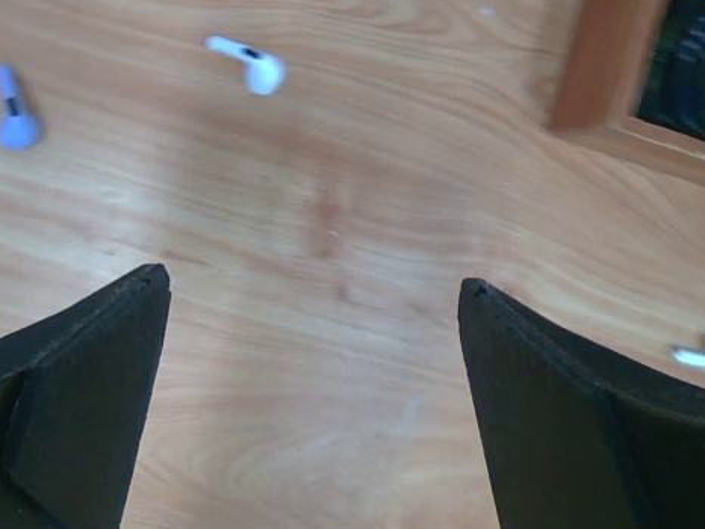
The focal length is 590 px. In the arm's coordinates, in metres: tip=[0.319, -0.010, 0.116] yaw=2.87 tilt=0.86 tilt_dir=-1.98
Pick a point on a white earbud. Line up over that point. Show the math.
White earbud: at (263, 70)
Spot straight below the gripper: (273, 248)
Offset right in the picture ≈ -0.007 m
Offset up in the picture ≈ 0.073 m
Picture right, in the arm's axes = (cos(yaw), sin(yaw)) = (cos(2.87), sin(2.87)) = (-0.963, 0.268)
Picture up, in the arm's axes = (-sin(yaw), cos(yaw)) = (-0.268, -0.963)
Move = offset right × picture right + offset up × picture up = -0.007 × (-0.963, 0.268) + 0.073 × (-0.268, -0.963) = (-0.013, -0.072) m
New position = tip + move = (0.319, -0.010) + (-0.013, -0.072) = (0.306, -0.082) m
Length of the move = √((-0.013)² + (-0.072)²) = 0.073 m
Lined up already (within 0.02 m)? 0.073 ≥ 0.02, so no
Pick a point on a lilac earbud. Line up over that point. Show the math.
Lilac earbud: at (18, 130)
Spot straight below the gripper: (273, 248)
Offset right in the picture ≈ -0.101 m
Offset up in the picture ≈ 0.045 m
Picture right, in the arm's axes = (cos(yaw), sin(yaw)) = (cos(2.87), sin(2.87)) = (-0.963, 0.268)
Picture up, in the arm's axes = (-sin(yaw), cos(yaw)) = (-0.268, -0.963)
Move = offset right × picture right + offset up × picture up = -0.101 × (-0.963, 0.268) + 0.045 × (-0.268, -0.963) = (0.085, -0.070) m
New position = tip + move = (0.319, -0.010) + (0.085, -0.070) = (0.404, -0.080) m
Length of the move = √(0.085² + (-0.070)²) = 0.110 m
Lined up already (within 0.02 m)? 0.110 ≥ 0.02, so no
